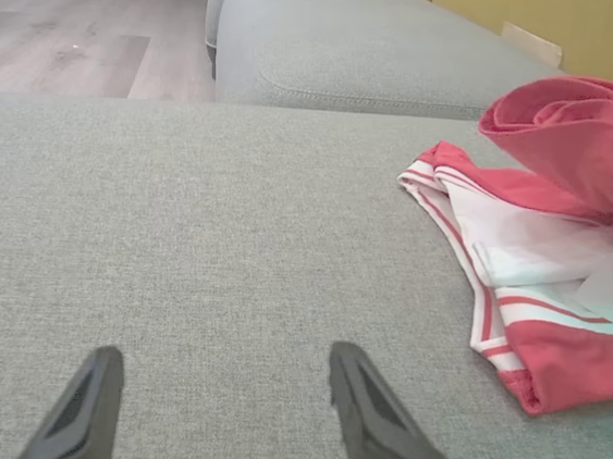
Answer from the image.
Is the spot at [77, 153] or the spot at [259, 103] the nearer one?
spot at [77, 153]

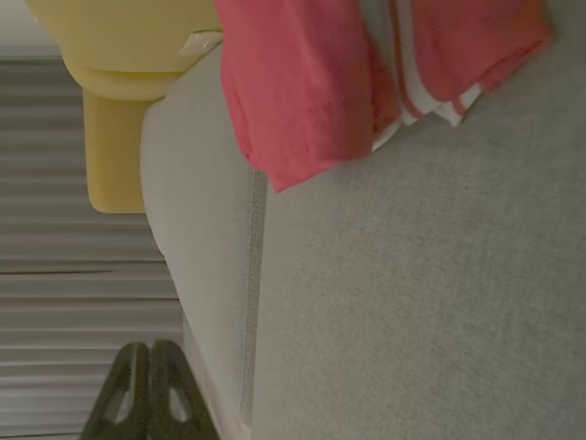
Is the spot at [6, 340] or the garment at [311, 33] the nearer one?
garment at [311, 33]

